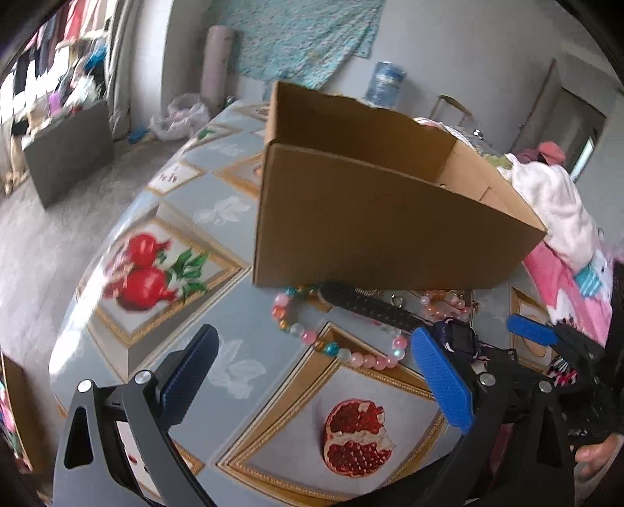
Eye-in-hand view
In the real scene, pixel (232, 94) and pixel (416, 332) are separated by 87 inches, point to point.
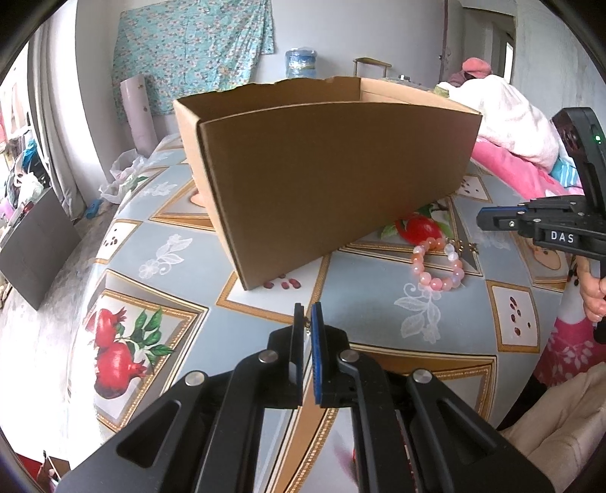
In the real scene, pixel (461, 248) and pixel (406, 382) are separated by 7 inches, point to point.
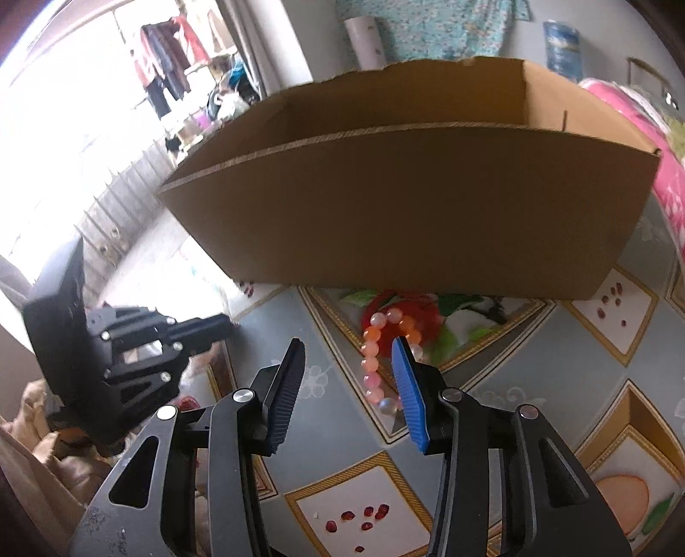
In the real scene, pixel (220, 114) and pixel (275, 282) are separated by 66 inches, point to point.
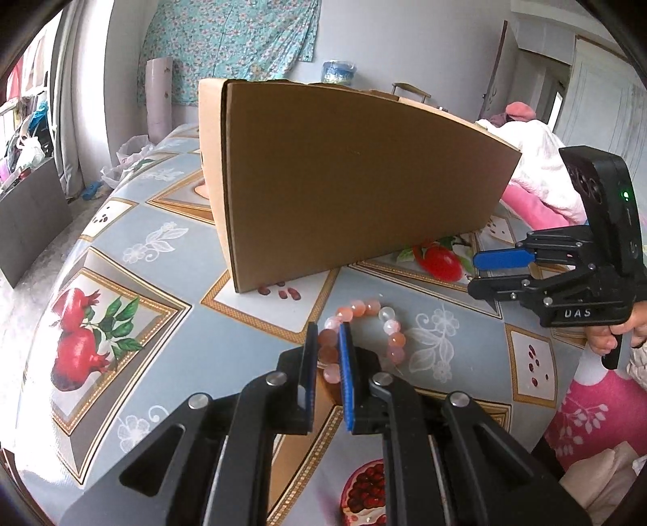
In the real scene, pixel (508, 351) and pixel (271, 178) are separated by 7 inches, point to point.
